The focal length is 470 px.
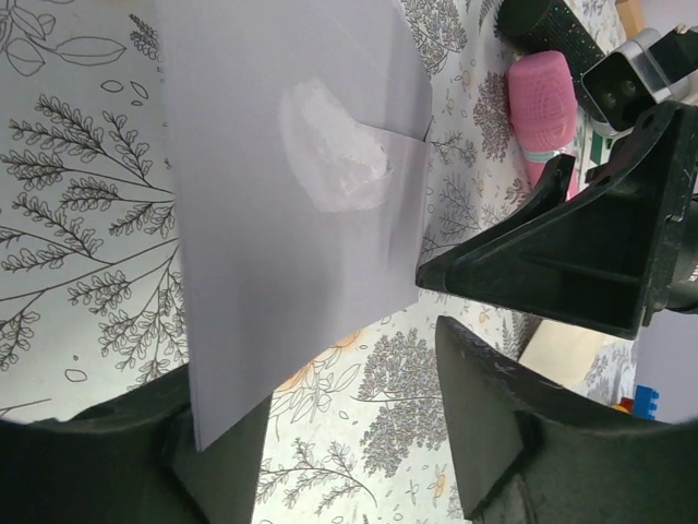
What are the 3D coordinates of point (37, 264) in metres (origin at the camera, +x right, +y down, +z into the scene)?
(-0.094, 0.001, 0.144)

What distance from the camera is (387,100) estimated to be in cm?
24.1

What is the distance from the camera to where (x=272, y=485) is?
21.7cm

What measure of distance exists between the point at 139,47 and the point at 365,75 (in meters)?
0.11

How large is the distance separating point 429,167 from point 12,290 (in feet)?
0.70

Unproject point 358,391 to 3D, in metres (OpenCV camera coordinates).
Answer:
(0.005, 0.070, 0.255)

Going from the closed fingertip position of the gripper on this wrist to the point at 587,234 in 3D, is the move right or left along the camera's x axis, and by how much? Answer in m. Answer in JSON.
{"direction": "right", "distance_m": 0.101}

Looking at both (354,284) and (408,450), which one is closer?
(354,284)

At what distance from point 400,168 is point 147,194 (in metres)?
0.14

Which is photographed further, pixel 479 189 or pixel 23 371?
pixel 479 189

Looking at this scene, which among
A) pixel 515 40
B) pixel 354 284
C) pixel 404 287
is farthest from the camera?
pixel 515 40

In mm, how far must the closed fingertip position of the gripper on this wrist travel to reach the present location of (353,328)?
98

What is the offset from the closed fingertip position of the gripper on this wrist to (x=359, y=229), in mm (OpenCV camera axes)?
(3, -36, 79)

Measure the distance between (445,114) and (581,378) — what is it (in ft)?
0.91

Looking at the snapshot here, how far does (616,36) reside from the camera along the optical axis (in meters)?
0.51

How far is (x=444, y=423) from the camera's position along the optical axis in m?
0.11

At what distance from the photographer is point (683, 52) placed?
22.8 centimetres

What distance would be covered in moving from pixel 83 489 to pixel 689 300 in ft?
0.88

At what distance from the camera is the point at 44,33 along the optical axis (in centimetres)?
13.9

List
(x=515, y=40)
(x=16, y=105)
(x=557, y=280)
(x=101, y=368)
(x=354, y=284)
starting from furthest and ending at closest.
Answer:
(x=515, y=40) > (x=354, y=284) > (x=557, y=280) > (x=101, y=368) > (x=16, y=105)

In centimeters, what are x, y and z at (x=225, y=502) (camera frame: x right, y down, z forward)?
(-2.2, 4.2, 8.2)

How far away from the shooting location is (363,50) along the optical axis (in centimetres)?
22.5

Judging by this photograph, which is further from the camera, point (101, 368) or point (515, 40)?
point (515, 40)

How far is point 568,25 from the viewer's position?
1.049 feet

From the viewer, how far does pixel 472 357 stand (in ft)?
0.34

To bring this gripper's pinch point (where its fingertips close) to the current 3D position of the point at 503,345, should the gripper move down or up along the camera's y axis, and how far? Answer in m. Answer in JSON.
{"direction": "down", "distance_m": 0.048}
